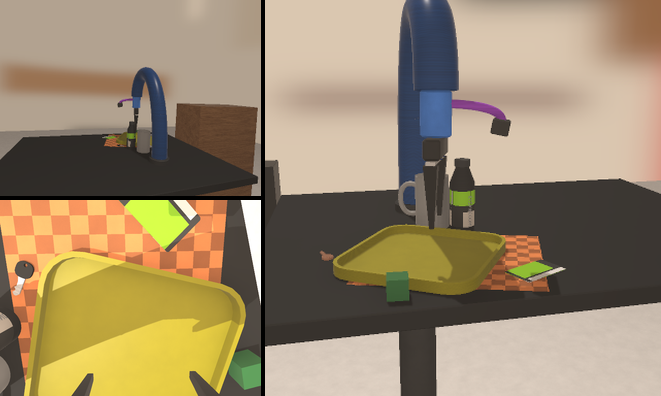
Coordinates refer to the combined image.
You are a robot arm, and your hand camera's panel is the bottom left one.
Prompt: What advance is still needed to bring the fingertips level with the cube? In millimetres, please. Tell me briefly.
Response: Measured along the approach axis, the fingertips are short of the cube by 42 mm.

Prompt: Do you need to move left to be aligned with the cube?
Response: No

